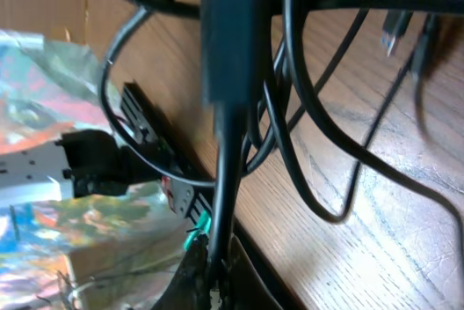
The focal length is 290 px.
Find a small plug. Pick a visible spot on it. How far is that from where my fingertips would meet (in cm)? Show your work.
Where the fingertips would meet: pixel (208, 262), depth: about 9.5 cm
Small plug: pixel (398, 17), depth: about 19.9 cm
Ahead = object depth - fingertip depth = 19.9 - 9.5 = 10.4 cm
Right of the fingertips: about 13.4 cm
Down from the fingertips: about -13.3 cm
Distance = sqrt(ahead^2 + right^2 + down^2) = sqrt(10.4^2 + 13.4^2 + (-13.3)^2) = 21.6 cm
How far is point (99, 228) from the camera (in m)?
1.469
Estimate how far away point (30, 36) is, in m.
0.745
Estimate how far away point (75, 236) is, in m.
1.404
